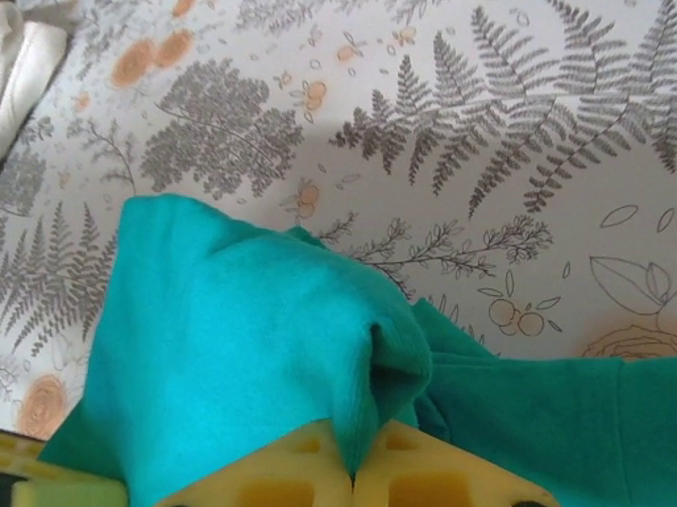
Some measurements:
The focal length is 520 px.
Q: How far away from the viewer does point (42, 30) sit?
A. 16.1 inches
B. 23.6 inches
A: A.
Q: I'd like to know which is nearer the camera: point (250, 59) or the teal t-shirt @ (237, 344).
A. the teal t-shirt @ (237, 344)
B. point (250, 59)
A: A.
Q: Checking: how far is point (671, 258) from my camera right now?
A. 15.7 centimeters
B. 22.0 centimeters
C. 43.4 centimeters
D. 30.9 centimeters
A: A.
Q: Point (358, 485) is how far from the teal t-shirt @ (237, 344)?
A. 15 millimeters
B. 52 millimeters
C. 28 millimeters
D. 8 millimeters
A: B.
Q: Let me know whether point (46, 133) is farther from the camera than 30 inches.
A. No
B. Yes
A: A.
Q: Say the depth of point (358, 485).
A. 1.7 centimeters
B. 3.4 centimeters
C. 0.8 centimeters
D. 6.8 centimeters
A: D.
